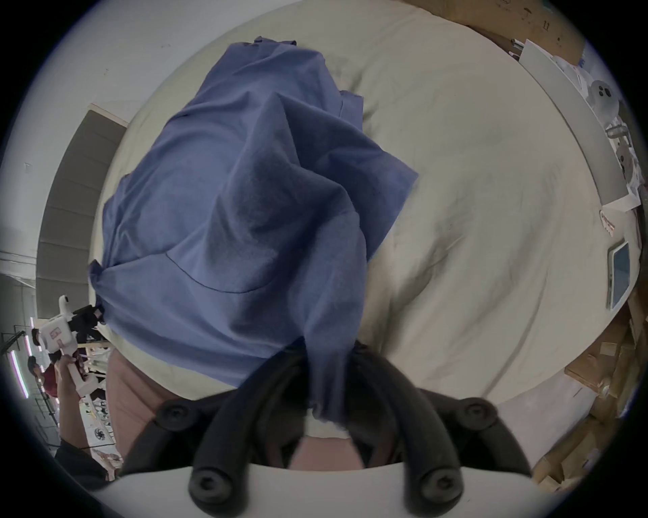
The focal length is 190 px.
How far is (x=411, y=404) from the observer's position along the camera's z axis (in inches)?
1.91

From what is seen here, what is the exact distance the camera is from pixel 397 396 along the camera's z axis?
5.4 centimetres

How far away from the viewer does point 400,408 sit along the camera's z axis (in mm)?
48
